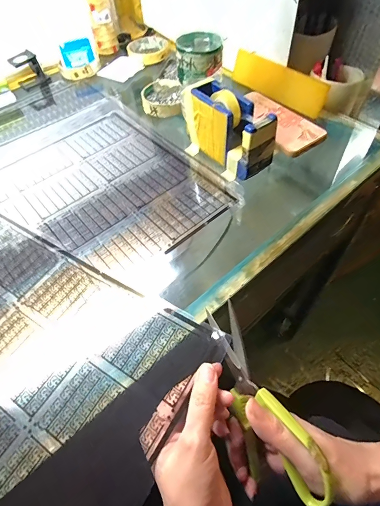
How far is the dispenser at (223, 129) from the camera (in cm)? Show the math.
Endpoints: (227, 88), (227, 180)
Real size ≈ 12.2 cm
Apparent size = 180 - 88 = 92 px
Focal length ≈ 320 px
Distance from the camera = focal length · real size / apparent size = 320 · 12.2 / 92 = 42.4 cm
